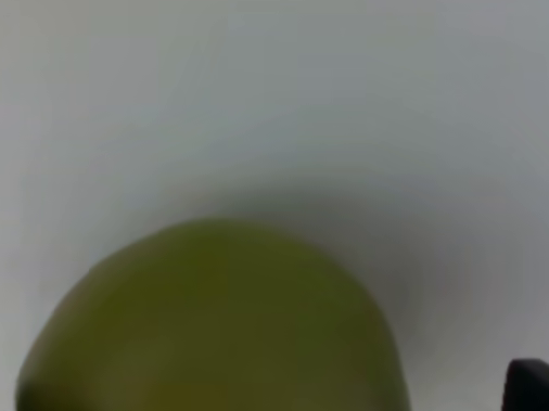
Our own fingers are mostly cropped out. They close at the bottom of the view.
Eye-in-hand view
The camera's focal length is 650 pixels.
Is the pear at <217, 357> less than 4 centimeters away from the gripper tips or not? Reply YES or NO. YES
